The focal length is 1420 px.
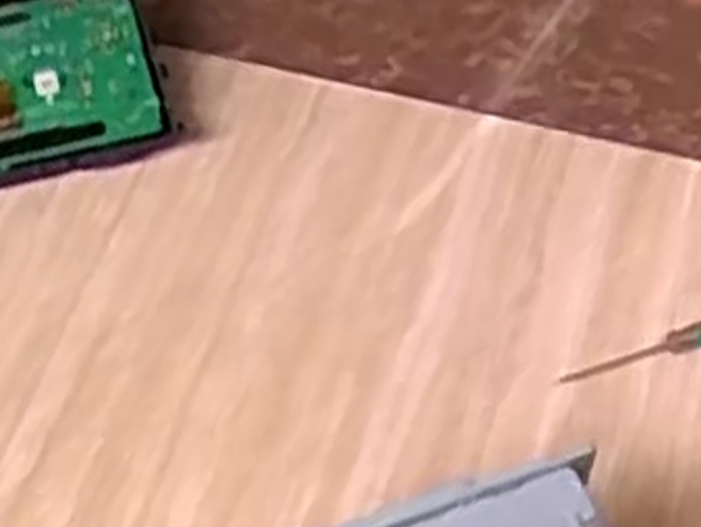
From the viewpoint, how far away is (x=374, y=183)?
75.9cm

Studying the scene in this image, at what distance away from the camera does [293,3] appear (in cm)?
79.4

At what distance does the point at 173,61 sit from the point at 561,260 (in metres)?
0.236

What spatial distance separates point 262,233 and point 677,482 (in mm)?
250

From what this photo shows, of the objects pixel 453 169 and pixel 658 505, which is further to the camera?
pixel 453 169

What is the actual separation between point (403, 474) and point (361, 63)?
0.247 m

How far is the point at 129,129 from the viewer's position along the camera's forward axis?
0.745m

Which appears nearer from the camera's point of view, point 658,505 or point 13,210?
point 658,505

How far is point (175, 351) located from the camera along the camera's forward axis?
0.706 m

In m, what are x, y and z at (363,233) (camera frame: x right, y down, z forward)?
(0.007, -0.016, 0.744)

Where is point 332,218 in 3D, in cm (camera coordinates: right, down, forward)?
(-0.9, -2.3, 75.1)

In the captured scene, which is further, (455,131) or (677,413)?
(455,131)

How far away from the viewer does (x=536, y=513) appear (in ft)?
1.809

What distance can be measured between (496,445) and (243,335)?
5.31 inches

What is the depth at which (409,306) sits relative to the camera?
711 millimetres

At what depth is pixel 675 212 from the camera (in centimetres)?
74.9

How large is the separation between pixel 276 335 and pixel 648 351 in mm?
183

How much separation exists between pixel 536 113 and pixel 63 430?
0.299 metres

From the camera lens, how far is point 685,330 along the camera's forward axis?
70.4 cm

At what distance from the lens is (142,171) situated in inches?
29.40

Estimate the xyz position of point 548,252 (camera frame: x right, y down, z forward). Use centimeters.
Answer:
(10.1, -0.6, 72.9)
